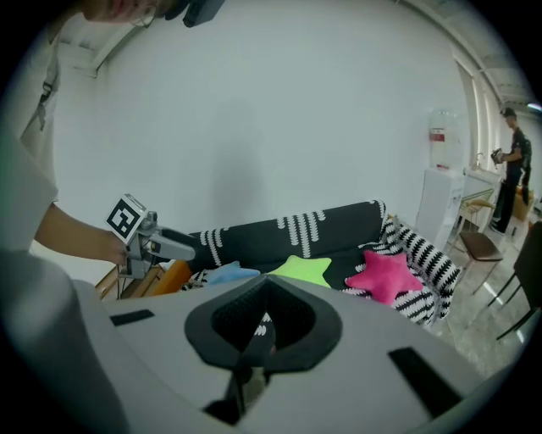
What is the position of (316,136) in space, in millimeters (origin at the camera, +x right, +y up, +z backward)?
(278, 445, -665)

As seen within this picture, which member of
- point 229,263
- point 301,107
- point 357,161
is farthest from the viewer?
point 229,263

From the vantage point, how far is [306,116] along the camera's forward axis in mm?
624

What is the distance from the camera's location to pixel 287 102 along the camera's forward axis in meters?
0.60

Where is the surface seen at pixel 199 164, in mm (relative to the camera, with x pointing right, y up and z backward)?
(-443, 307, -739)

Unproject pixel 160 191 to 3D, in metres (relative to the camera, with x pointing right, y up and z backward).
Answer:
(-0.828, 0.160, -0.809)

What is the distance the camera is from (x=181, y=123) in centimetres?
63.0

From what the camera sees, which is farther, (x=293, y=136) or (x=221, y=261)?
(x=221, y=261)

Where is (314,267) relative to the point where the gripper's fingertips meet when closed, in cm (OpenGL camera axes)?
(23.9, -22.7, -49.4)

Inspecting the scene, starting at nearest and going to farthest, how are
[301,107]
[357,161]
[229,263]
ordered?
[301,107] < [357,161] < [229,263]

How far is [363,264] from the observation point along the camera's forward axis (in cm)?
64.1

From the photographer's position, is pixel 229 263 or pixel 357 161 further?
pixel 229 263

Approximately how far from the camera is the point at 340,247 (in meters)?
0.80

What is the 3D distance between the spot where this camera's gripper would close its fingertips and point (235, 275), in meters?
0.61

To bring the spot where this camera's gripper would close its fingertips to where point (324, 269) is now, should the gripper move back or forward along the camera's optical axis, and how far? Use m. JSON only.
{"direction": "forward", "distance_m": 0.522}

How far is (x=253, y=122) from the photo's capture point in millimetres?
646

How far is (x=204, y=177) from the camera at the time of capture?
2.534 ft

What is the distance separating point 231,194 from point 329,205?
0.65m

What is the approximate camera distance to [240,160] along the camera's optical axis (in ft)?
2.40

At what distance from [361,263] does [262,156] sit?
88.1 cm

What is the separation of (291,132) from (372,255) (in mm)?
819

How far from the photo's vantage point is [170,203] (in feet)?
2.77

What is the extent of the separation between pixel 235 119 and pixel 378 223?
45.45 inches

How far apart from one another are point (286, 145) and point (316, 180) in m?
0.28

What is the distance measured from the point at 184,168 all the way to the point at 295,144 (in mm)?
727

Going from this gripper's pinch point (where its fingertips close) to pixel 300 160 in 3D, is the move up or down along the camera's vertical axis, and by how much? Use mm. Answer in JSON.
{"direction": "up", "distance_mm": 359}

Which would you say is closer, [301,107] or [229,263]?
[301,107]
